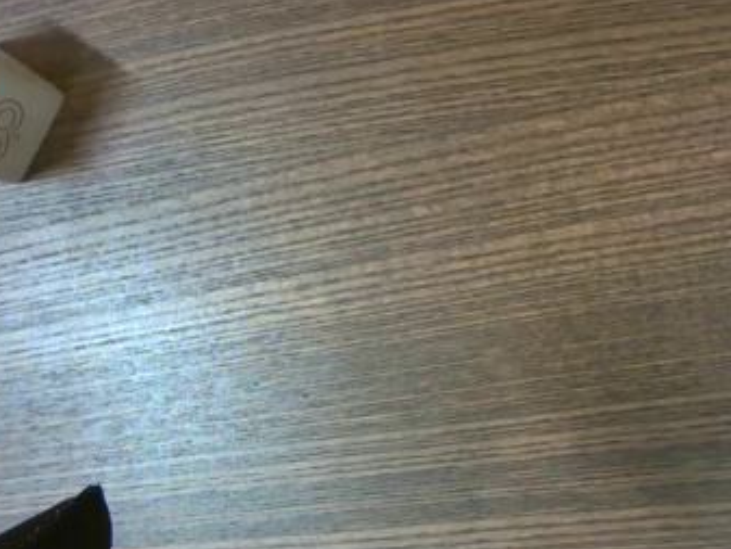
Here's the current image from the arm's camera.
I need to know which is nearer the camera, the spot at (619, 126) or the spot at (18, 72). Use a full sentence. The nearer to the camera, of the spot at (619, 126) and the spot at (18, 72), is the spot at (619, 126).
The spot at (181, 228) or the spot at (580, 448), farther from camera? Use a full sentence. In this photo, of the spot at (181, 228) and the spot at (580, 448), the more distant one is the spot at (181, 228).
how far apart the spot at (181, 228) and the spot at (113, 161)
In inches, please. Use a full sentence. The segment joining the spot at (181, 228) and the spot at (113, 161) has a length of 1.1 in.
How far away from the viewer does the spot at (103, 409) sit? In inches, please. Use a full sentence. The range from the camera to the spot at (103, 409) is 8.2 in.
